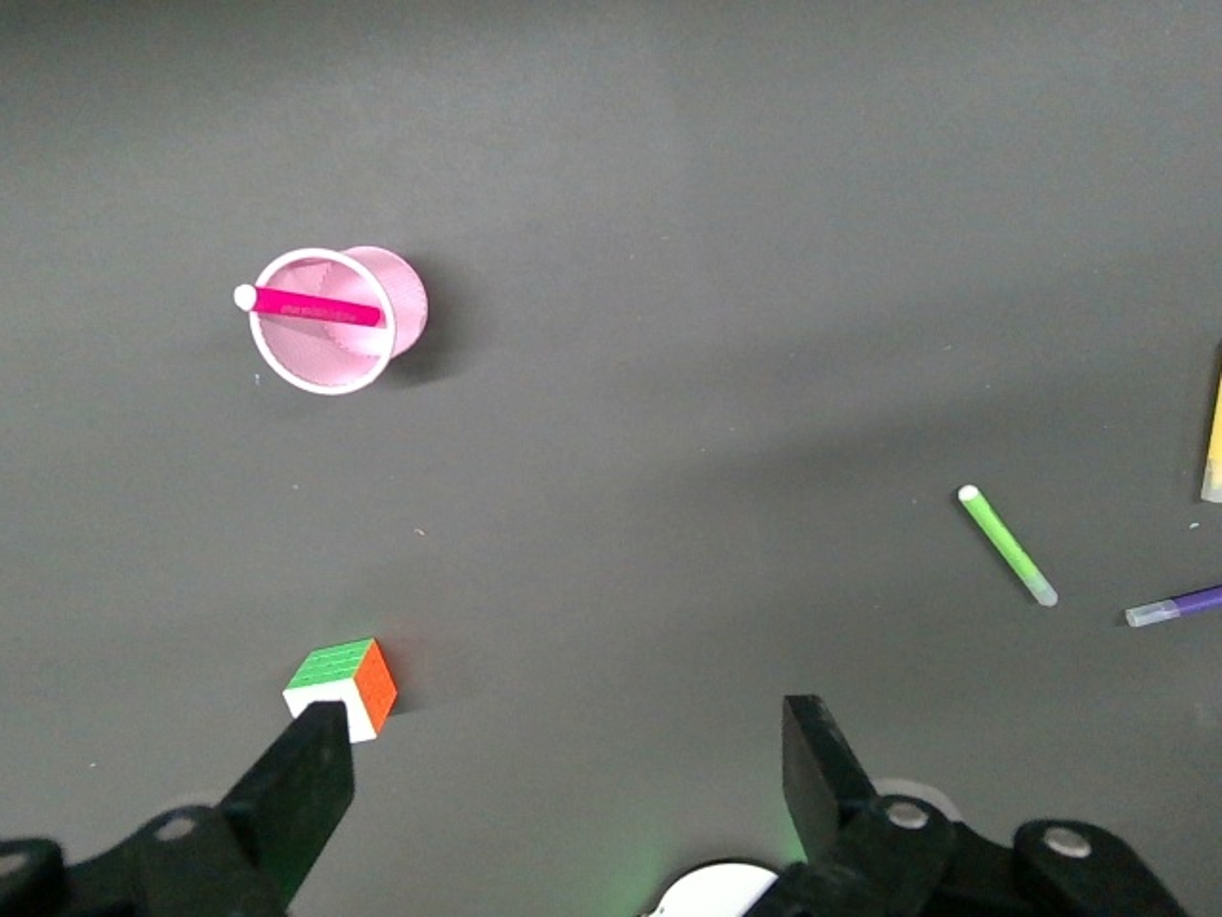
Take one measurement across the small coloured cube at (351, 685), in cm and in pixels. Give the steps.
Real size ~ 8.4 cm
Edges: (302, 664), (393, 704)
Size in pixels = sqrt((393 - 302)**2 + (704 - 664)**2) = 99 px
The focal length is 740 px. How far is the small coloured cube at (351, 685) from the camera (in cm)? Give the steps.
Distance = focal length * real size / size in pixels = 740 * 8.4 / 99 = 62.8 cm
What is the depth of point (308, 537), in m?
0.61
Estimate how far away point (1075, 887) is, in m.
0.09
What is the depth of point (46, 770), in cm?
70.2
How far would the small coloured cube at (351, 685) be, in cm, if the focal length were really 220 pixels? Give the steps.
Distance = focal length * real size / size in pixels = 220 * 8.4 / 99 = 18.7 cm
